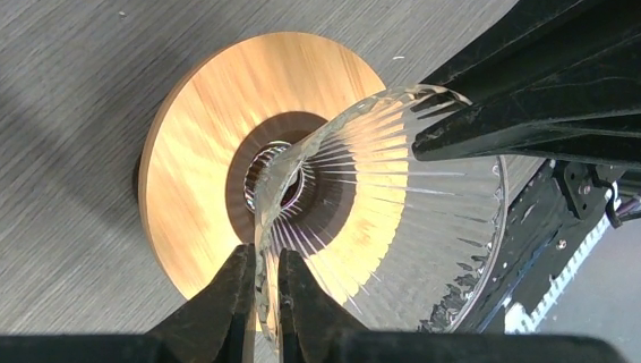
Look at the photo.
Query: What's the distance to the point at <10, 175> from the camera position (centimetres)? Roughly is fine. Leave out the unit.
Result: 22
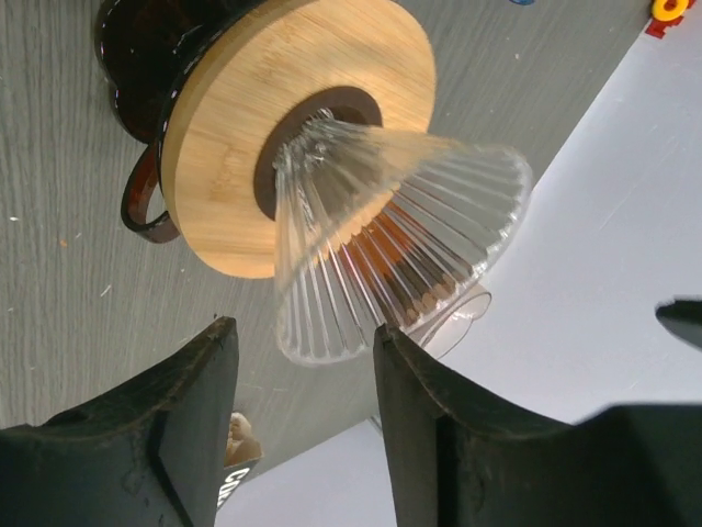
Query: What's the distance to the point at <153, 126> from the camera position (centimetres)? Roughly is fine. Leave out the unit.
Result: 22
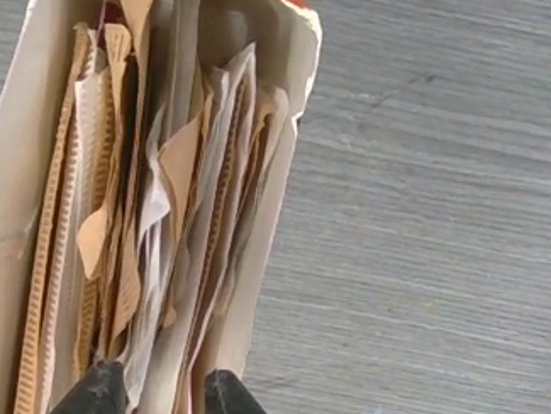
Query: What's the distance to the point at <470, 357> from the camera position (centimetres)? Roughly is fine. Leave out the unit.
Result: 31
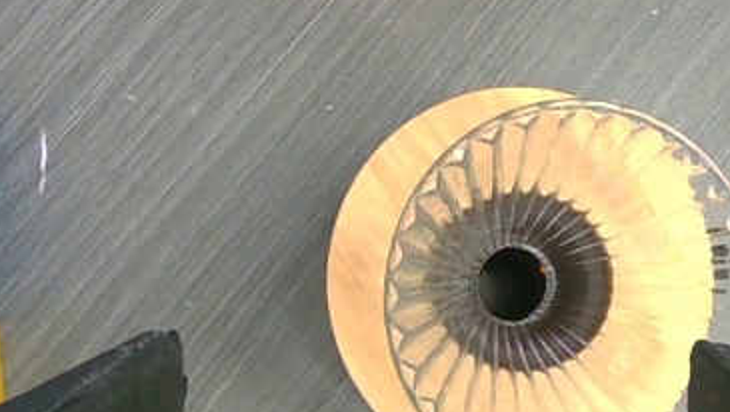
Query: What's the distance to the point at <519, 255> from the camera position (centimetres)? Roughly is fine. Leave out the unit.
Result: 27
